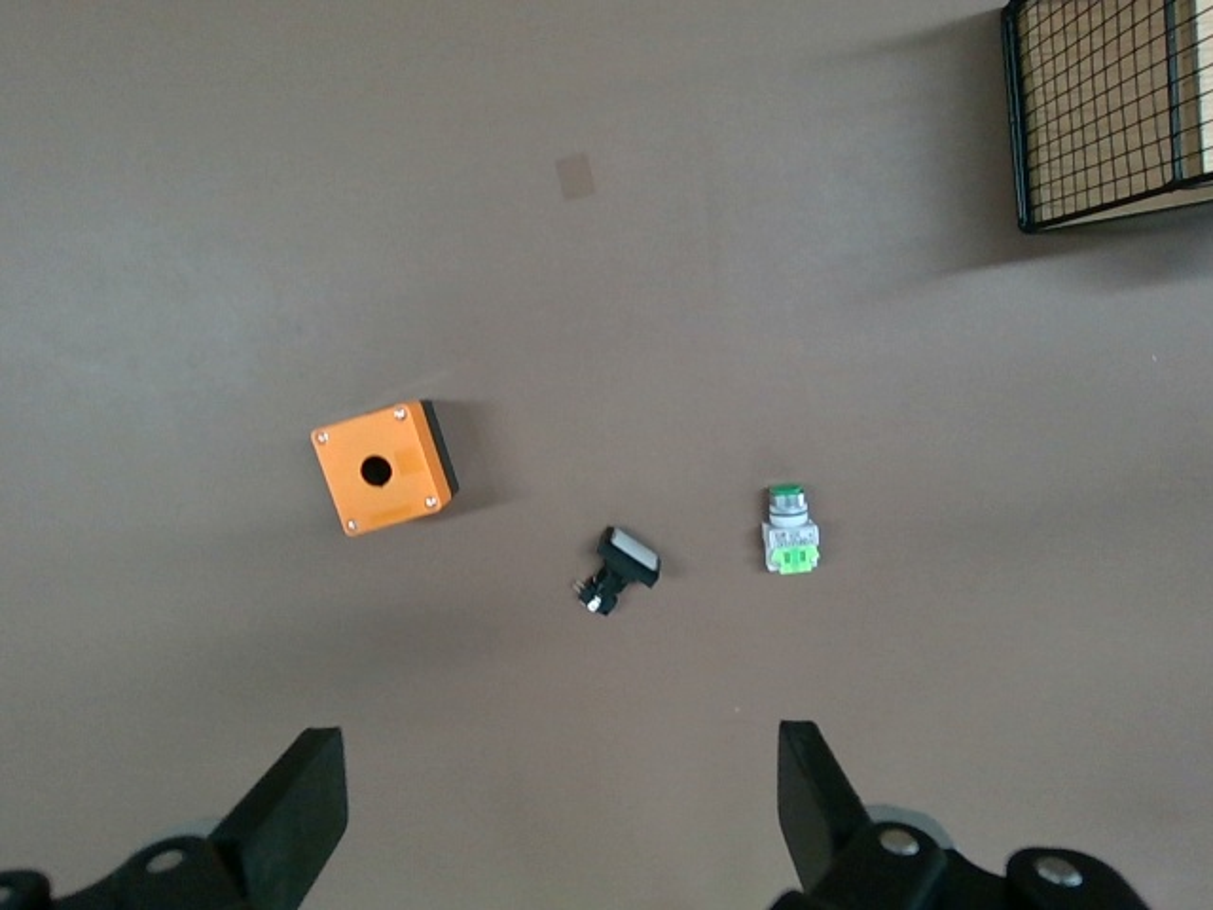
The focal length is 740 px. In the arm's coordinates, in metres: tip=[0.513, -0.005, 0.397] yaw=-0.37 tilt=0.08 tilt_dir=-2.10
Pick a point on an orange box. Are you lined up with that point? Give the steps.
Orange box: at (385, 459)
Going straight down, the gripper lands at: (606, 454)
Error right in the image ≈ -0.149 m
Error up in the image ≈ 0.009 m
Image right, in the arm's axes = (cos(yaw), sin(yaw)) = (cos(-0.37), sin(-0.37)) = (0.932, -0.362)
Image up, in the arm's axes = (-sin(yaw), cos(yaw)) = (0.362, 0.932)
Move = error right * image right + error up * image up = -0.149 * (0.932, -0.362) + 0.009 * (0.362, 0.932) = (-0.136, 0.062) m
Target = tip + move = (0.513, -0.005) + (-0.136, 0.062) = (0.377, 0.057) m
Distance to move = sqrt((-0.136)^2 + 0.062^2) = 0.149 m
Lined up (within 0.02 m)? 0.149 >= 0.02, so no
